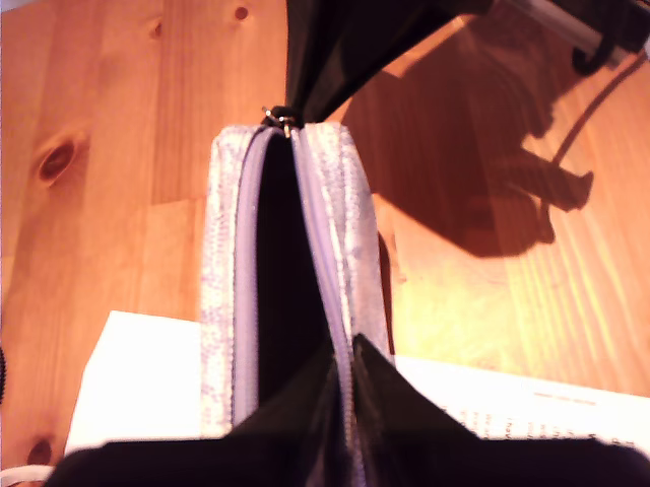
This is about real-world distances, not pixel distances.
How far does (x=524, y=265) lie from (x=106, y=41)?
0.314 meters

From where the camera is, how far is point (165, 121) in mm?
289

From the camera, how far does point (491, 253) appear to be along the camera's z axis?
213mm

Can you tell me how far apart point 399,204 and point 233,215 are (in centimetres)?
11.6

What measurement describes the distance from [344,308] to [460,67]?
0.183 metres

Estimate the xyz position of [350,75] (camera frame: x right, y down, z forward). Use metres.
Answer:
(0.007, -0.063, 0.168)

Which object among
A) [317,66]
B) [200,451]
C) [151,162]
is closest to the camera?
[200,451]

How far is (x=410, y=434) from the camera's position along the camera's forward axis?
7.9cm

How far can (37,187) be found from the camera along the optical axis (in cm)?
29.7

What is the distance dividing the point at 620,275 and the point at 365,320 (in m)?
0.128

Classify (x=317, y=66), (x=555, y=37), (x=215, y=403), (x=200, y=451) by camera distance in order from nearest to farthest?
1. (x=200, y=451)
2. (x=215, y=403)
3. (x=317, y=66)
4. (x=555, y=37)

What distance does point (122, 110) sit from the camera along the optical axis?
30.1 centimetres

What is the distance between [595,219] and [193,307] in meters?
0.199

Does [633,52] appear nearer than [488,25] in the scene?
Yes

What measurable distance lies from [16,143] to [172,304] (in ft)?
0.590

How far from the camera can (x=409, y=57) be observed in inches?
10.19

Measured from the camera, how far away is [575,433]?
18.1cm

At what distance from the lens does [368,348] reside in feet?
0.393

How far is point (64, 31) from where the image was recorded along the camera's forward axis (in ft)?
1.119

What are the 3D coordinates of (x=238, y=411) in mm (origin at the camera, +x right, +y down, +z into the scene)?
(-24, 41, 117)

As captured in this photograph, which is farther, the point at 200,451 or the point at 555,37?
the point at 555,37

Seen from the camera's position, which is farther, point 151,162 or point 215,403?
point 151,162

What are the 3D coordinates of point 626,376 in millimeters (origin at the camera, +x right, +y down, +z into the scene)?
(117, 51, 183)
